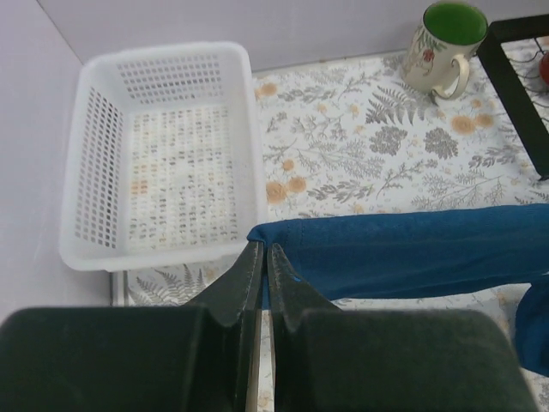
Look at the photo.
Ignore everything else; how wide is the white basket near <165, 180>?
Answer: 26.5 centimetres
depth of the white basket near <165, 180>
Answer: 56.0 centimetres
